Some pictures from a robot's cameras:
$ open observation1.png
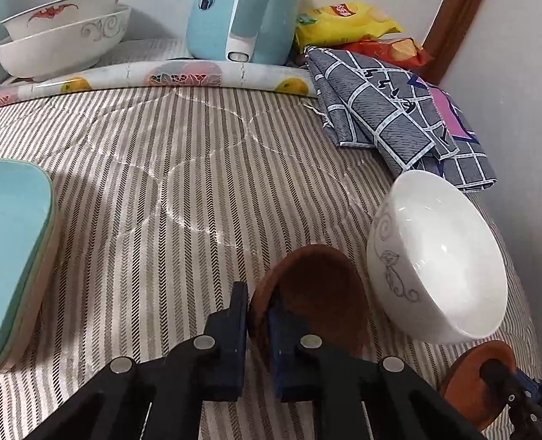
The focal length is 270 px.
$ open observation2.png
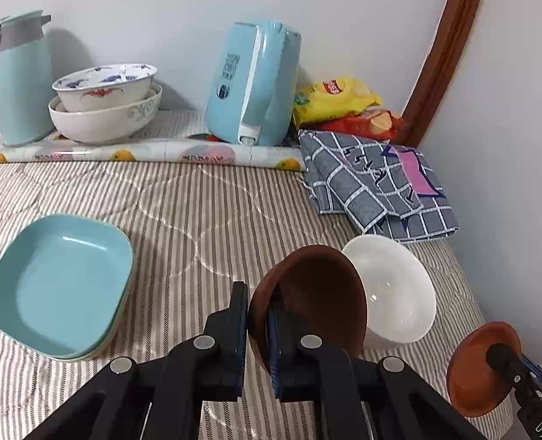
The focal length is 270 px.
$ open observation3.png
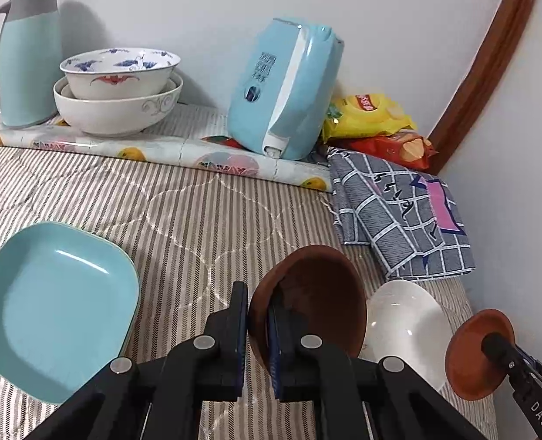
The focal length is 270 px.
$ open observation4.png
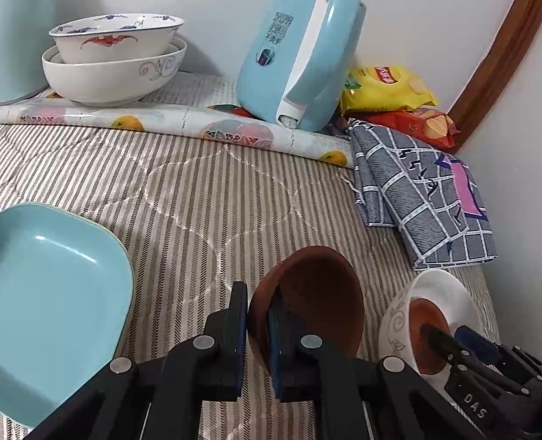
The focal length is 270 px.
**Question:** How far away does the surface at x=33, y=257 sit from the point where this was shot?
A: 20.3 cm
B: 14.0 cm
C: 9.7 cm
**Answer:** B: 14.0 cm

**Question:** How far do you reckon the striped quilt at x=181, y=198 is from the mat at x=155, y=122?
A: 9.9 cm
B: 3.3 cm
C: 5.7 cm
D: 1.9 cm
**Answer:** A: 9.9 cm

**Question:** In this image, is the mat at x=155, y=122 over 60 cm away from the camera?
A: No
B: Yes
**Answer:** A: No

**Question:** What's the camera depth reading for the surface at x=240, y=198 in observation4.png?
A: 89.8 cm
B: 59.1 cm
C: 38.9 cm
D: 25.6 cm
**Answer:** D: 25.6 cm

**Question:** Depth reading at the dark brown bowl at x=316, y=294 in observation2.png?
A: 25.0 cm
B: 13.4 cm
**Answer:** B: 13.4 cm

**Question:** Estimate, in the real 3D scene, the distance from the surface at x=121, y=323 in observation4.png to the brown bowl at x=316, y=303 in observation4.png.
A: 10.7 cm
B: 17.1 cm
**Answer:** A: 10.7 cm

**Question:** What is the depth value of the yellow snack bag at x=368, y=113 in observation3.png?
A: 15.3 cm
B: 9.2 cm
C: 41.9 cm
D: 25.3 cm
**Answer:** C: 41.9 cm

